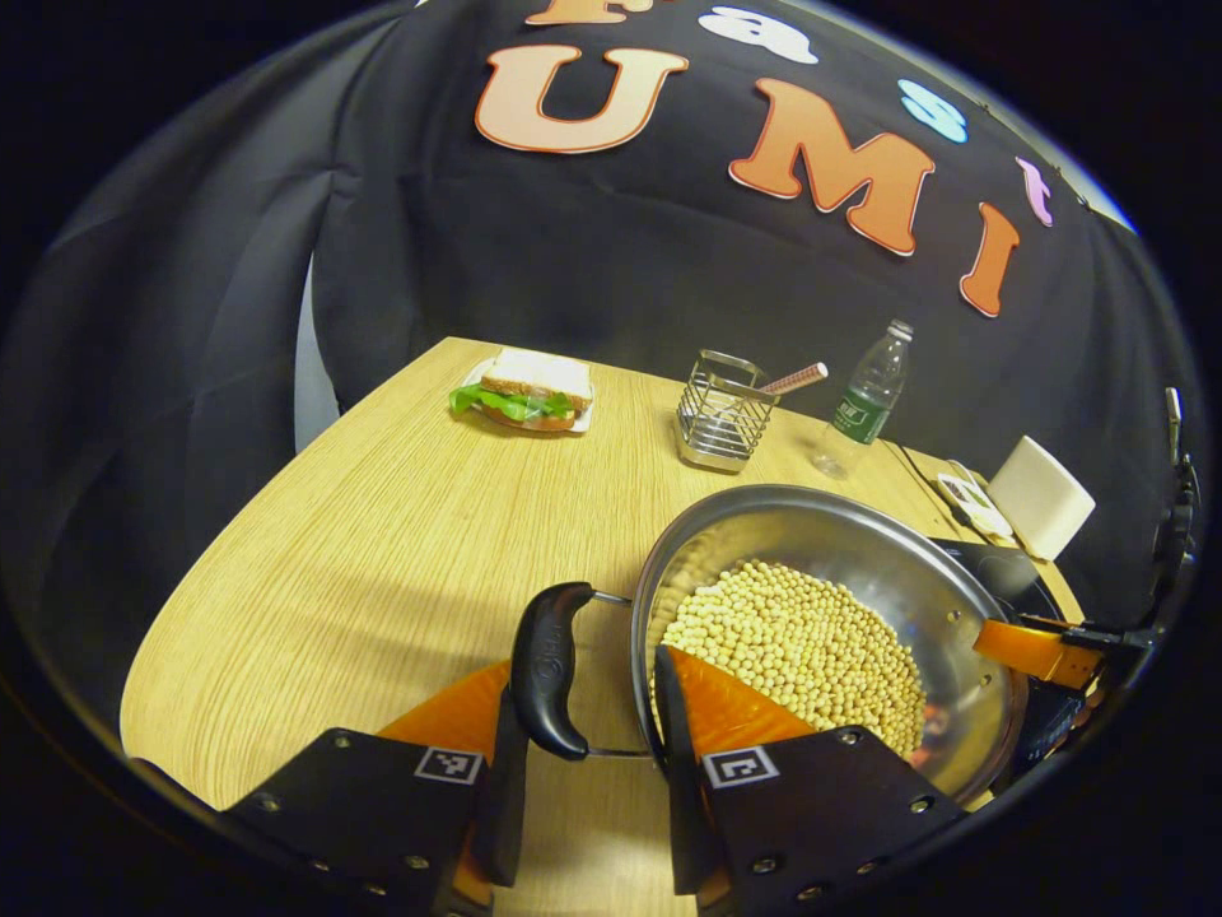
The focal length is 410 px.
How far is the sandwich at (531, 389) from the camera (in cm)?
37.7
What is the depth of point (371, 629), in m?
0.172
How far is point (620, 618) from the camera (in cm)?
20.8
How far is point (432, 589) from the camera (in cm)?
20.6
